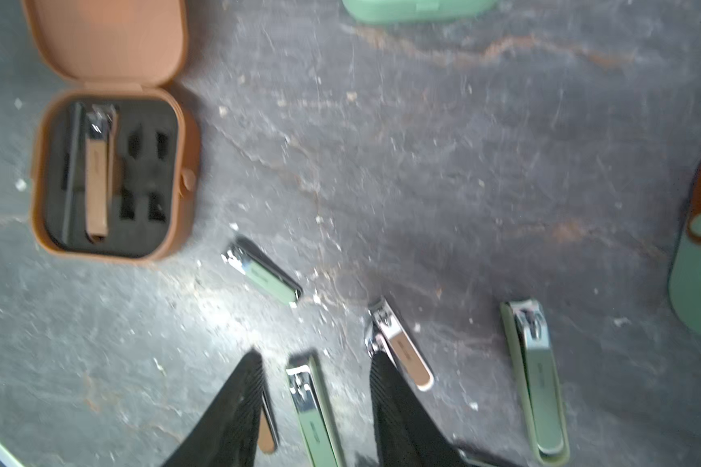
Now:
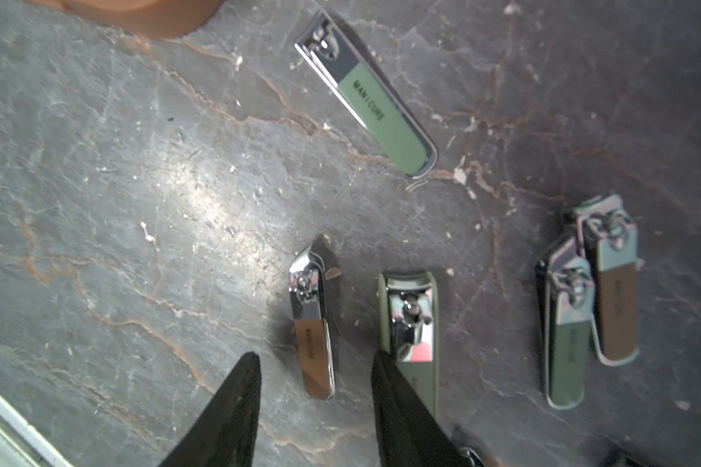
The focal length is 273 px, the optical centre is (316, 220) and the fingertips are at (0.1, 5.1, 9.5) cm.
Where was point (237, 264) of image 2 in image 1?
[210, 373]
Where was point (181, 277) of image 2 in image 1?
[179, 388]
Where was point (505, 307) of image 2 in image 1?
[360, 367]
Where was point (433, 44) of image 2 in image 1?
[288, 240]
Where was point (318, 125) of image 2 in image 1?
[242, 287]
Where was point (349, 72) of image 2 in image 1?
[248, 266]
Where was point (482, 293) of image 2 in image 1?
[346, 361]
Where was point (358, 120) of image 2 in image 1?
[258, 283]
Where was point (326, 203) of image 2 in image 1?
[253, 327]
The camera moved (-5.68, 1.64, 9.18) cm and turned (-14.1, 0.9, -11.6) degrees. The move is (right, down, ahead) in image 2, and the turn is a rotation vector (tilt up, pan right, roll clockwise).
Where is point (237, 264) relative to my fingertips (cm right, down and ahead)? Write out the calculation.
In image 1: (210, 373)
Lens distortion: small
Corrected for the turn = (210, 373) rotated by (14.1, -0.9, 11.6) degrees = (195, 273)
Shift in x = 195 - 237 = -42 px
Pixels from centre = 195 - 316 = -121 px
Depth = (focal length * move right - pixels from centre * move ahead) / shift = (273 * (-5.68) - (-121) * 9.18) / (-42) = (-1550.64 - (-1110.78)) / (-42) = -439.86 / (-42) = 10.5 cm
Right of the camera = (x - centre x) * depth / focal length = (237 - 316) * 10.5 / 273 = -3.0 cm
Down from the camera = (y - centre y) * depth / focal length = (264 - 220) * 10.5 / 273 = 1.7 cm
From the fingertips = (right, down, depth) - fingertips = (-3.0, 1.7, 10.5) - (0.1, 5.1, 9.5) = (-3.1, -3.4, 1.0) cm
Is that point where the fingertips would close? no
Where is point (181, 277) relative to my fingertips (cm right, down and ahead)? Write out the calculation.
In image 1: (179, 388)
Lens distortion: small, but non-square pixels can throw off triangulation
Depth by eye ~ 11.0 cm
Right of the camera ~ -5.5 cm
Down from the camera ~ 2.1 cm
From the fingertips = (right, down, depth) - fingertips = (-5.5, 2.1, 11.0) - (0.1, 5.1, 9.5) = (-5.6, -3.0, 1.5) cm
Is that point where the fingertips would close? no
